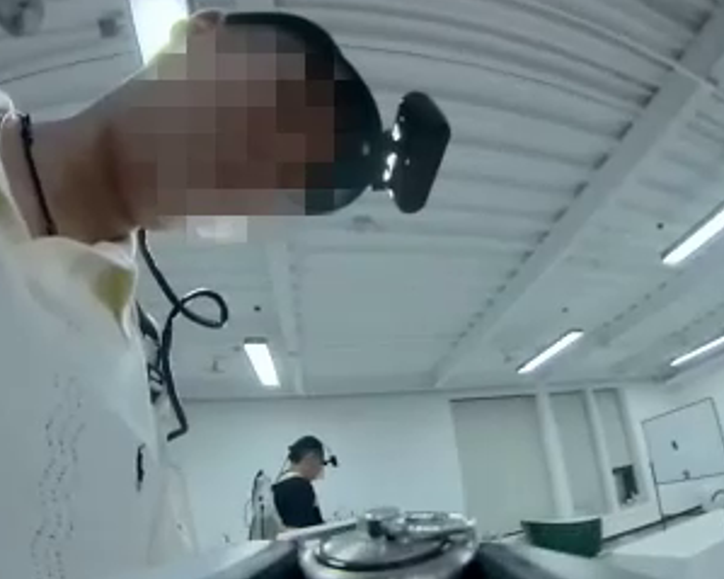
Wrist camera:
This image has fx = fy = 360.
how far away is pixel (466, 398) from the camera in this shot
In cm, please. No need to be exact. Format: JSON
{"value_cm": 453}
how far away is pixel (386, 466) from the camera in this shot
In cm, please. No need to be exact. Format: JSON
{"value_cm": 407}
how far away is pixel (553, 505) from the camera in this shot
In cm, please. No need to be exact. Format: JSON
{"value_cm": 383}
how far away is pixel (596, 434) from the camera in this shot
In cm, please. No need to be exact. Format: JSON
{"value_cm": 419}
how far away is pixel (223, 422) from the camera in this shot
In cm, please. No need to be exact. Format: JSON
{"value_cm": 416}
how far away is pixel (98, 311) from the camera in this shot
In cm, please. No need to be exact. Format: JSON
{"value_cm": 27}
